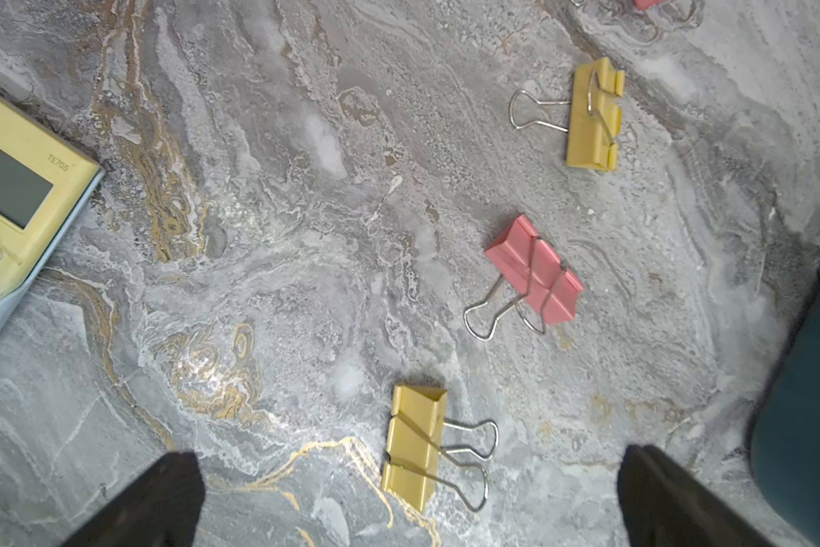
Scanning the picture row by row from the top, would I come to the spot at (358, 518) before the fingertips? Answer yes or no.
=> No.
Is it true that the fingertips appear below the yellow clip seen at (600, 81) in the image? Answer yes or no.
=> Yes.
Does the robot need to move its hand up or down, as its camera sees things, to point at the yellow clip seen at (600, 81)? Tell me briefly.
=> Looks like up.
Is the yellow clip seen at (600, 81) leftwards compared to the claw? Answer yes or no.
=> No.
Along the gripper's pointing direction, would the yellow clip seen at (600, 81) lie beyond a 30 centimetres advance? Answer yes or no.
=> No.
